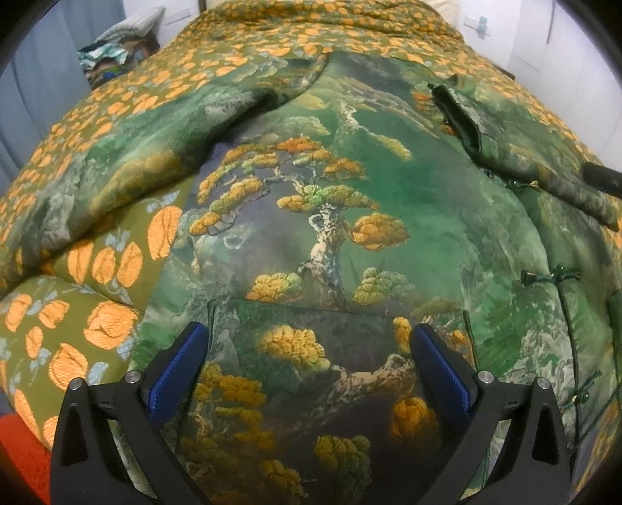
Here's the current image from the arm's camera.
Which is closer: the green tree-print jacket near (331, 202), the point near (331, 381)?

The point near (331, 381)

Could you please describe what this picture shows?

A two-fingered gripper with blue pads is positioned over a green garment with a tree print, which is spread on a green cover patterned in orange, with a blue curtain and white surfaces in the background.

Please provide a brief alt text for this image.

A green garment printed with trees lies on a patterned bed cover in front of a gripper.

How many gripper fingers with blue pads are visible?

Two gripper fingers.

